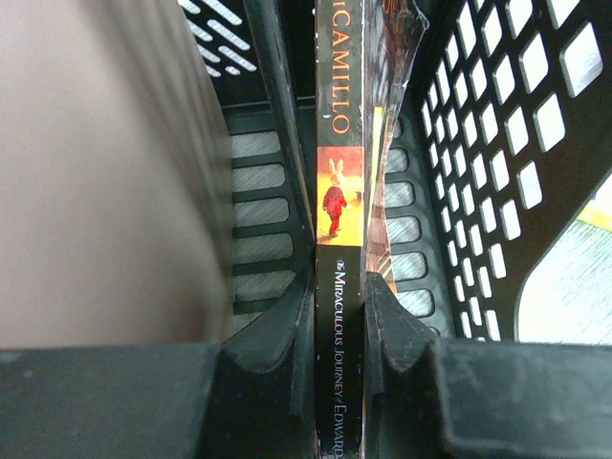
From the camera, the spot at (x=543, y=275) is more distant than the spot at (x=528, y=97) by five inches.
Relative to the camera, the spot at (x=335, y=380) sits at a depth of four inches.
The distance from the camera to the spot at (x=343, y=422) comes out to four inches.
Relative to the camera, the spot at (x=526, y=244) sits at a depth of five inches.
